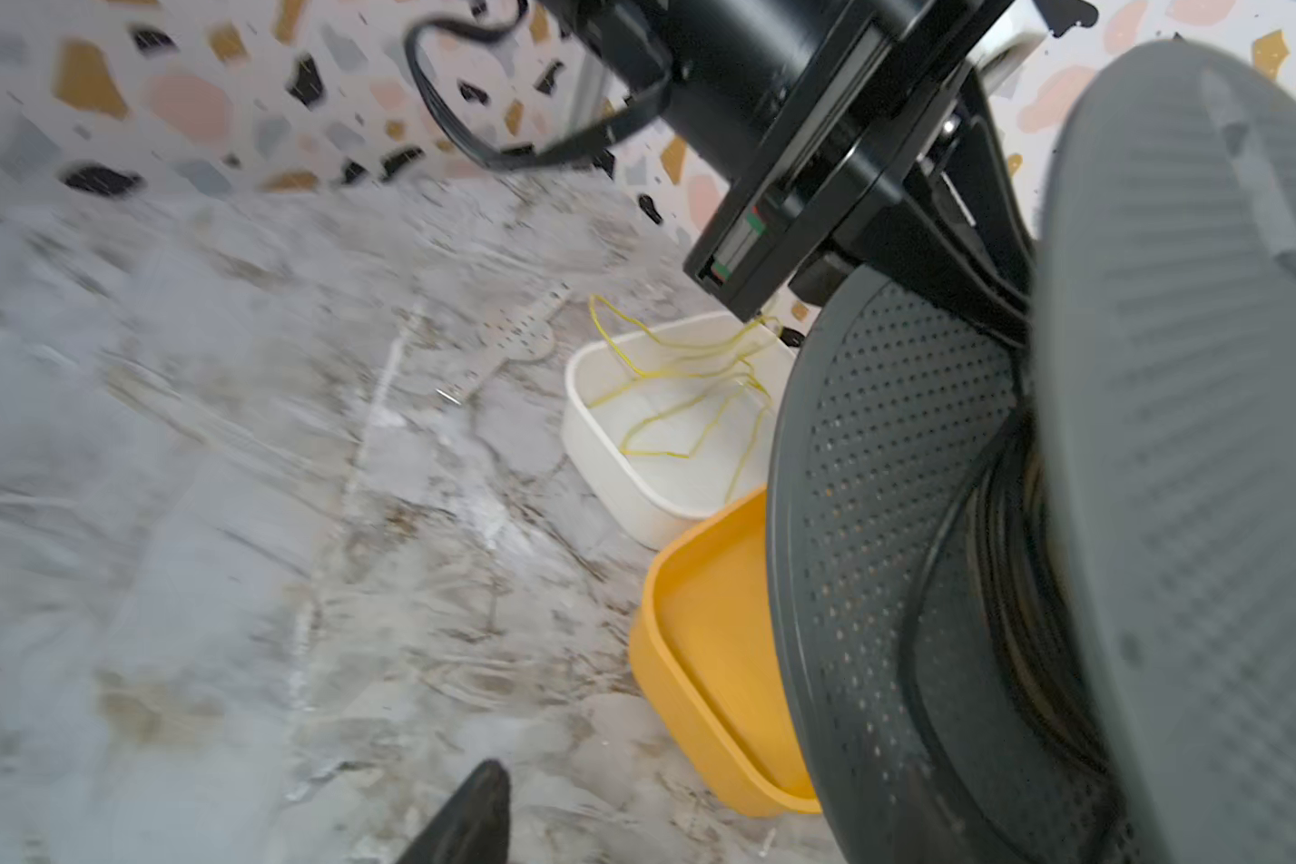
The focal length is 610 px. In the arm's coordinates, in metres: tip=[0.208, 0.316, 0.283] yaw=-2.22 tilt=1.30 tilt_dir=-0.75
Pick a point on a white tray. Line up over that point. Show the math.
White tray: pixel (601, 457)
Going straight down, the gripper lands: below the image
Error right in the image ≈ 0.011 m
Error up in the image ≈ 0.270 m
Image right, in the arm's axes = (cos(yaw), sin(yaw)) = (cos(-2.22), sin(-2.22)) = (-0.605, -0.797)
Image up, in the arm's axes = (-sin(yaw), cos(yaw)) = (0.797, -0.605)
Move = error right * image right + error up * image up = 0.011 * (-0.605, -0.797) + 0.270 * (0.797, -0.605) = (0.209, -0.172) m
Goal = tip + move = (0.208, 0.316) + (0.209, -0.172) = (0.417, 0.144) m
Length of the move = sqrt(0.209^2 + (-0.172)^2) = 0.271 m
Lined up before the move (within 0.02 m)? 0.271 >= 0.02, so no
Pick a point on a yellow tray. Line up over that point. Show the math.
Yellow tray: pixel (714, 646)
Going straight down, the gripper lands: below the image
Error right in the image ≈ 0.116 m
Error up in the image ≈ 0.182 m
Image right, in the arm's axes = (cos(yaw), sin(yaw)) = (cos(-2.22), sin(-2.22)) = (-0.605, -0.797)
Image up, in the arm's axes = (-sin(yaw), cos(yaw)) = (0.797, -0.605)
Move = error right * image right + error up * image up = 0.116 * (-0.605, -0.797) + 0.182 * (0.797, -0.605) = (0.075, -0.203) m
Goal = tip + move = (0.208, 0.316) + (0.075, -0.203) = (0.283, 0.113) m
Length of the move = sqrt(0.075^2 + (-0.203)^2) = 0.216 m
Lined up before the move (within 0.02 m)? 0.216 >= 0.02, so no
